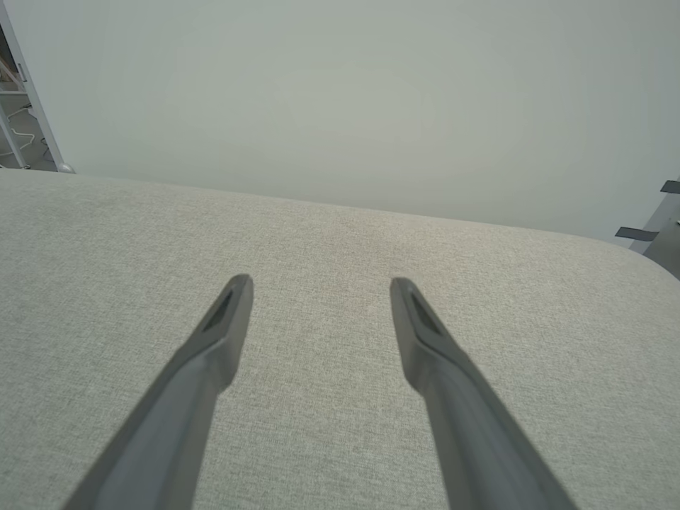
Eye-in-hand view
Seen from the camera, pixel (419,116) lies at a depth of 56 cm.
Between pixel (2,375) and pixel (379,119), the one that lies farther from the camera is pixel (379,119).
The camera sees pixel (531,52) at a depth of 49 cm.
